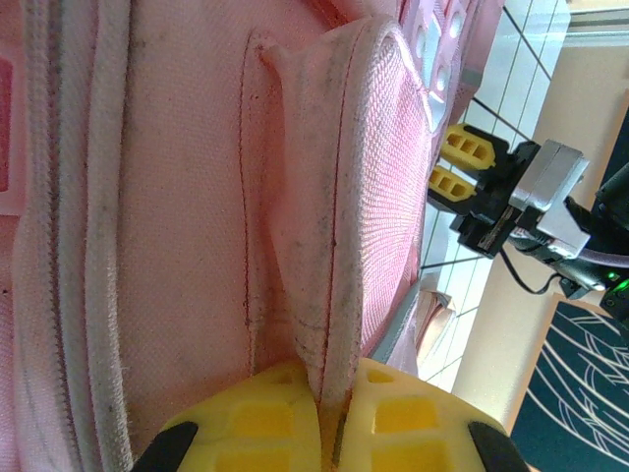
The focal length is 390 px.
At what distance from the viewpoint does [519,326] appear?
0.718 metres

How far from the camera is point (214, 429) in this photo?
6.2 cm

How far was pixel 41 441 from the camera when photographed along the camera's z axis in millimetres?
69

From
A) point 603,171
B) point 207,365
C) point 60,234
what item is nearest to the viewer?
point 60,234

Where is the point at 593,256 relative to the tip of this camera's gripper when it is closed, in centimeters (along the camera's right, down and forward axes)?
(22.2, -2.0, 21.3)

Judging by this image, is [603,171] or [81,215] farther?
[603,171]

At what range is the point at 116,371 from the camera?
67 mm

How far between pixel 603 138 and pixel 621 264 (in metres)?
0.451

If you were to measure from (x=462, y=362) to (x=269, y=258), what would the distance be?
79.4cm

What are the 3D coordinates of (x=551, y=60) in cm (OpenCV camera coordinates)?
(37.5, -27.9, 60.3)

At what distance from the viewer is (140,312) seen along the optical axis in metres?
0.073

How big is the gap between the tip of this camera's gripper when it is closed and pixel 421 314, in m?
0.384

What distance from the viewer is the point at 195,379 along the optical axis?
0.277ft

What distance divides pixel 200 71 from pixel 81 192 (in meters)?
0.031

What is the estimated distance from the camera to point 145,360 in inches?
2.95

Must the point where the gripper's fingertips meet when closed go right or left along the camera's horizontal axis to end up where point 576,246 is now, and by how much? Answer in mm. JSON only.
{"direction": "right", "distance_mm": 165}

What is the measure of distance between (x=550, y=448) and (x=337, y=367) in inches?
32.66

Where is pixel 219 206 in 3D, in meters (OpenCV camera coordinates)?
(-0.020, -0.007, 0.083)

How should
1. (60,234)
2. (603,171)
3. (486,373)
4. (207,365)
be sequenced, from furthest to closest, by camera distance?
1. (486,373)
2. (603,171)
3. (207,365)
4. (60,234)

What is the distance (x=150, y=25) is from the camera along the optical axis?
6.2 centimetres

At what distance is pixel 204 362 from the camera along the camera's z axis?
0.086 metres

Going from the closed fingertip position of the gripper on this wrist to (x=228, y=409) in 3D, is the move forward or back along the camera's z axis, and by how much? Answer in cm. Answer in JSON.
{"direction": "back", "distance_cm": 2.6}

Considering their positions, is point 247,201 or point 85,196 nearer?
point 85,196

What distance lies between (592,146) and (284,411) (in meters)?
0.774

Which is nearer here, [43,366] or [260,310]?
[43,366]

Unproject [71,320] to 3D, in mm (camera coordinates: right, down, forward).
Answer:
(-39, 13, 63)

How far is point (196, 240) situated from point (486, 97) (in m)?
0.477
